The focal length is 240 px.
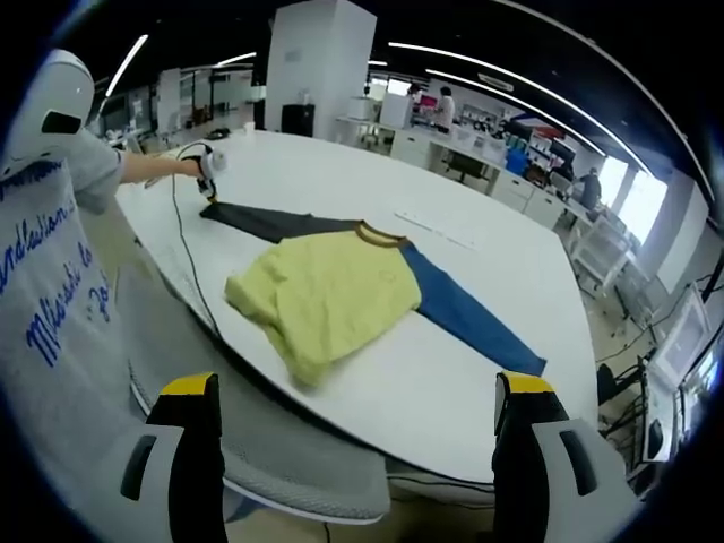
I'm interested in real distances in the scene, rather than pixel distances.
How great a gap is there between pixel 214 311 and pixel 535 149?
6510mm

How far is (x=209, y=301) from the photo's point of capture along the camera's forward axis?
1.253 ft

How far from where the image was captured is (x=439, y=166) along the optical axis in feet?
9.124

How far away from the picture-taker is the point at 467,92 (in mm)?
4726

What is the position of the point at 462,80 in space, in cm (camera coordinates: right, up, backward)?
(288.0, 531.2, -454.2)

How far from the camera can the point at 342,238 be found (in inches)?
22.51

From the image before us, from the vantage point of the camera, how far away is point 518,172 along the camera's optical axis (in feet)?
6.259

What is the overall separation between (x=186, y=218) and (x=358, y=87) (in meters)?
3.297

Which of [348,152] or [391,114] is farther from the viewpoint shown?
[391,114]

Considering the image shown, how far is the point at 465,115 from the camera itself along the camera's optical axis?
509.2 centimetres

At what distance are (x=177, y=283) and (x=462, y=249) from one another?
2.338 ft

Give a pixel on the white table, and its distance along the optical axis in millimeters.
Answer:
[339,188], 793 millimeters

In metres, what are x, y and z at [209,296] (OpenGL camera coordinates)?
(-0.279, -0.045, -0.389)

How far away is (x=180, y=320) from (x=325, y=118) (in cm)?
301.3

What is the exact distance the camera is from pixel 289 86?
234.6 centimetres

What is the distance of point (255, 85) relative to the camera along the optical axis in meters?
2.460

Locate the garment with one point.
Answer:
(328, 289)

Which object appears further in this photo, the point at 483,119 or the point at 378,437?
the point at 483,119

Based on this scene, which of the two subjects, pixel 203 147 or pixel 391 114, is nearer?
pixel 203 147
